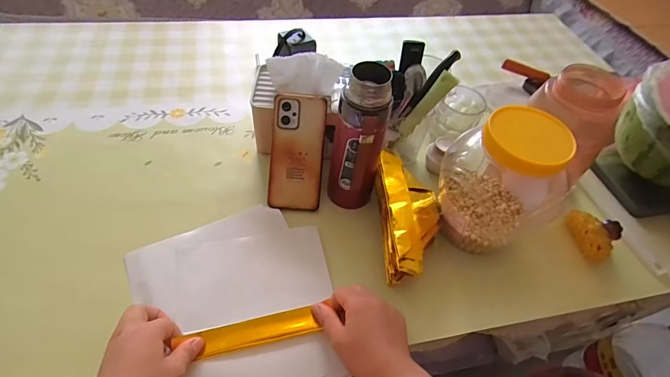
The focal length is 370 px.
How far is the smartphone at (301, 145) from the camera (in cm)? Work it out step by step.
Opposite edges: (301, 95), (292, 209)
Physical size across the view: about 16.5 cm
Size in pixels = sqrt((301 - 292)^2 + (209 - 95)^2) = 114 px
Depth = focal length * physical size / size in pixels = 370 * 16.5 / 114 = 53.6 cm
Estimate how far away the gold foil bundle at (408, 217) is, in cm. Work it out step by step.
Opposite edges: (383, 150), (399, 281)
Physical size across the view: about 18.7 cm
Size in pixels = sqrt((399 - 383)^2 + (281 - 150)^2) = 132 px
Depth = focal length * physical size / size in pixels = 370 * 18.7 / 132 = 52.4 cm
